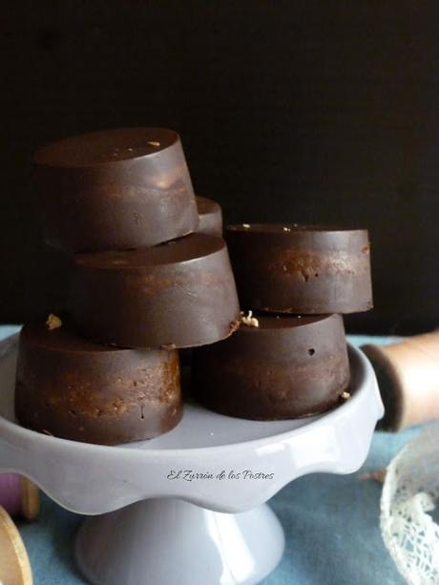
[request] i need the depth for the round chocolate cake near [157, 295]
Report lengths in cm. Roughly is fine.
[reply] Approximately 33 centimeters
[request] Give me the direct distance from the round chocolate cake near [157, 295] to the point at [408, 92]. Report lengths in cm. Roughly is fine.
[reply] Approximately 18 centimeters
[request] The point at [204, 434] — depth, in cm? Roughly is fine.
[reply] Approximately 35 centimeters
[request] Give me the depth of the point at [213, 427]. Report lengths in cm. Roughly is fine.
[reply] Approximately 36 centimeters
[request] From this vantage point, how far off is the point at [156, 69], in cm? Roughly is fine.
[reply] Approximately 46 centimeters
